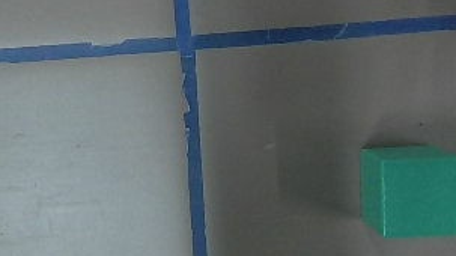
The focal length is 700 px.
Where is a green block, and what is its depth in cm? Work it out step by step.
Location: (408, 182)
Edge pixels: (411, 146), (411, 237)
Size in the image = 237 − 146 = 91 px
Actual size ≈ 5.8 cm
Distance = focal length × actual size / size in the image = 700 × 5.8 / 91 = 44.6 cm
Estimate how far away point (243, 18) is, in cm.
46.2
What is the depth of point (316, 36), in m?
0.462
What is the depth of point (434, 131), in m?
0.469
